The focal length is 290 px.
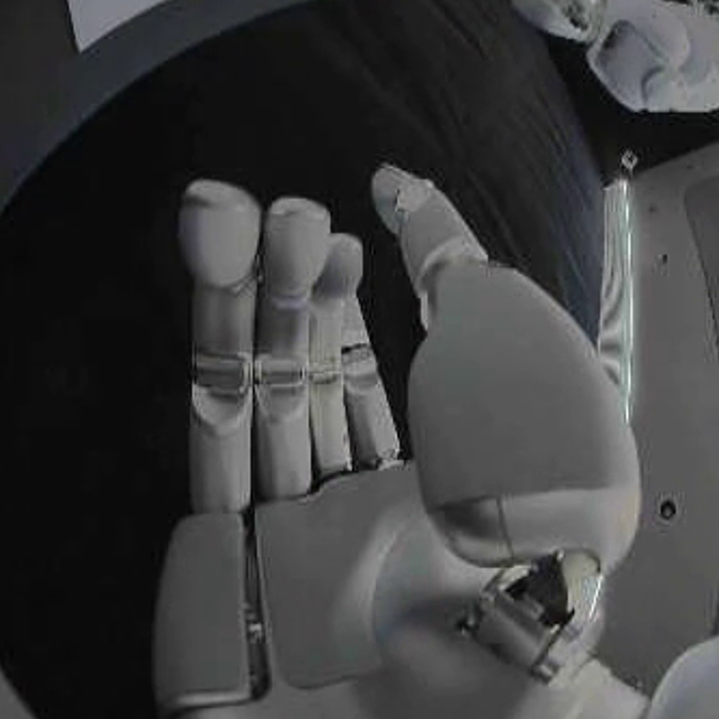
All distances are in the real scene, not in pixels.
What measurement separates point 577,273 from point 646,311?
59.3cm

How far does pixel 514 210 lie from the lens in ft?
3.418

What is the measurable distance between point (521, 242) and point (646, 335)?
1183mm

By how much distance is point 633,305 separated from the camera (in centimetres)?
143.1

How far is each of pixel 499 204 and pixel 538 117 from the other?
2.754 ft

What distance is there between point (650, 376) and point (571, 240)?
84.7cm

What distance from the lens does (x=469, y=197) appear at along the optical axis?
2.885 ft

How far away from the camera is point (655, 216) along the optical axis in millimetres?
1427

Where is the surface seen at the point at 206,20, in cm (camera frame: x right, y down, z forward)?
(-13.2, -20.1, 14.7)

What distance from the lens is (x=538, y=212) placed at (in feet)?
3.822

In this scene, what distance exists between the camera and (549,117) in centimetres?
131.1

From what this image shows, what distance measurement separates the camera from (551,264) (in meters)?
1.228

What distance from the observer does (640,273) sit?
145.1 cm

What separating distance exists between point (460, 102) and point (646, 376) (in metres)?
1.633

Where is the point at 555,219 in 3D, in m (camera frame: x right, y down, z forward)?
(1.080, -0.596, 1.276)

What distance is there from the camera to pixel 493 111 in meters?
0.971

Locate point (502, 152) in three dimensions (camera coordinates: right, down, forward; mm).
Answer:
(601, -700, 1000)
